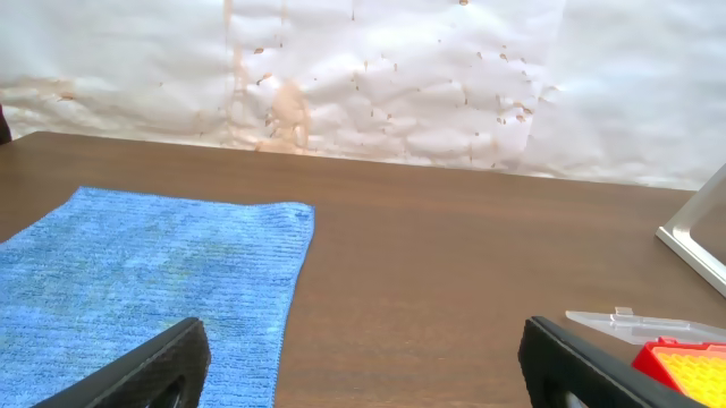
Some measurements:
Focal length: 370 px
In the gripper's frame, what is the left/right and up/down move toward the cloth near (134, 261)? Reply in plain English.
In the end effector's frame, pointing the fingers straight at the cloth near (134, 261) calls for a shift of 23.2 centimetres left and 13.6 centimetres down.
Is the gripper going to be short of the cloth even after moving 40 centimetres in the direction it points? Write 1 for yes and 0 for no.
0
